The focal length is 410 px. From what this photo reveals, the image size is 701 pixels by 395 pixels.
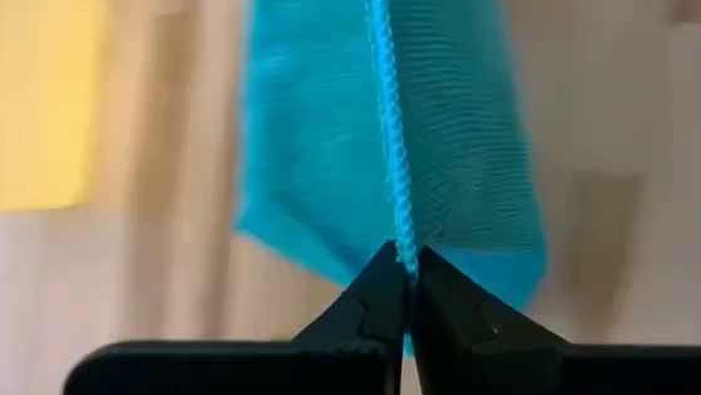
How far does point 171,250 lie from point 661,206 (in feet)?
0.894

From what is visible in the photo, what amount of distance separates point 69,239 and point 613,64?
1.179ft

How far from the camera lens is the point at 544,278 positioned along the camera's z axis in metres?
0.189

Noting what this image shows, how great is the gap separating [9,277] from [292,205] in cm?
25.1

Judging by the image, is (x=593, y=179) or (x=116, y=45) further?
(x=116, y=45)

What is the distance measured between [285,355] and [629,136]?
203 mm

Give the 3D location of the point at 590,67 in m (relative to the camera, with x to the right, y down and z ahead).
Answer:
(0.116, -0.063, 0.188)

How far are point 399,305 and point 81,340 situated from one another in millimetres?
302

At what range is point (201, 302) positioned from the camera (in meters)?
0.256

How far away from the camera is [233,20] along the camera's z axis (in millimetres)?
265

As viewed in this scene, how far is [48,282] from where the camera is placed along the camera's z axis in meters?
0.307

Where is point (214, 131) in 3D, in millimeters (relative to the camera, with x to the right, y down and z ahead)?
(-86, -42, 264)

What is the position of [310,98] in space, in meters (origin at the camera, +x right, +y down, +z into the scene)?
(-0.022, -0.055, 0.228)

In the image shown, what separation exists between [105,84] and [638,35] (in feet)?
1.103

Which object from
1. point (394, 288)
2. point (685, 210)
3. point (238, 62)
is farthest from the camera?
point (238, 62)

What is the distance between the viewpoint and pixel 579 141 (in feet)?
0.616

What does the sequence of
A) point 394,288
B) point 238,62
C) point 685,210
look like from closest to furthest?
point 394,288 → point 685,210 → point 238,62

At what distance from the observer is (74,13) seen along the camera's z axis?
0.320 metres

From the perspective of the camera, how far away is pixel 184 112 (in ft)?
0.901

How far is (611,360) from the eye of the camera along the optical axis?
34mm

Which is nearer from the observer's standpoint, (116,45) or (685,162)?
(685,162)

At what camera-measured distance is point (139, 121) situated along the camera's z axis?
288 mm

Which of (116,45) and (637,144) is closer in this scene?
(637,144)
